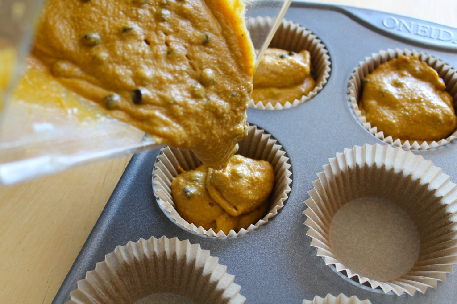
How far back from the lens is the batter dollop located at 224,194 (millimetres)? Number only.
297
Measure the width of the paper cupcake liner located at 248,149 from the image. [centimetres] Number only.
7.0
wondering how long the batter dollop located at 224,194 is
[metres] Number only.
0.050
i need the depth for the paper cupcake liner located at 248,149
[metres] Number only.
0.325
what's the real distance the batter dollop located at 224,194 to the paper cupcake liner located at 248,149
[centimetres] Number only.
3.8
